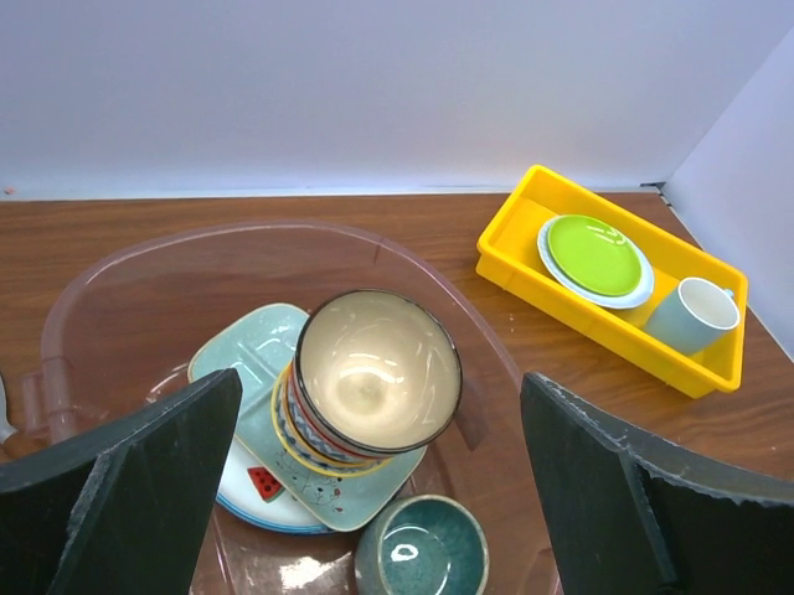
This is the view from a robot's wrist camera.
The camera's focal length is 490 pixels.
sensor-to-bowl at (423, 546) distance:
43.6 centimeters
estimated 3D distance, the bowl at (423, 546) to the teal mug at (699, 310):
45.7 centimeters
the teal mug at (699, 310) measured width:
10.1 centimeters
the teal mug at (699, 310) z distance from camera:
61.8 centimeters
